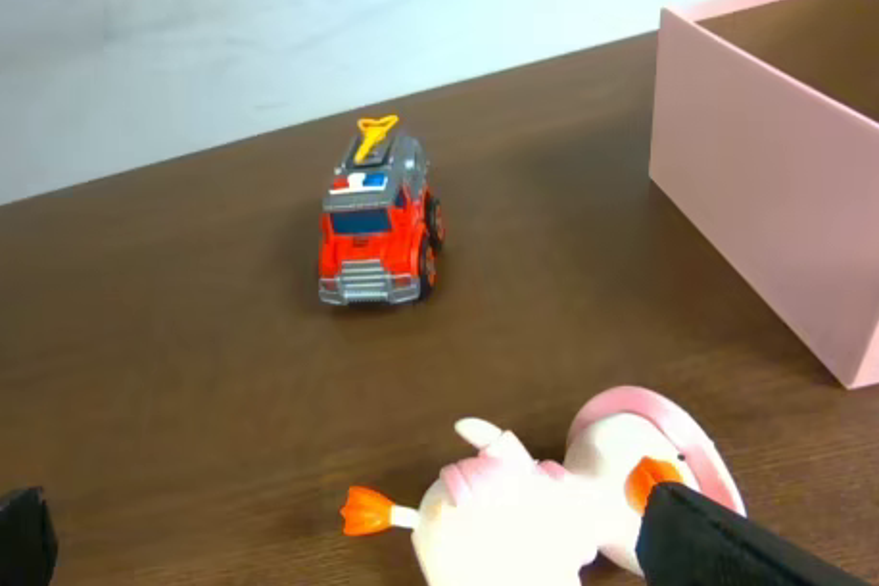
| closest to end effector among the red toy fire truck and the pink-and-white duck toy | the pink-and-white duck toy |
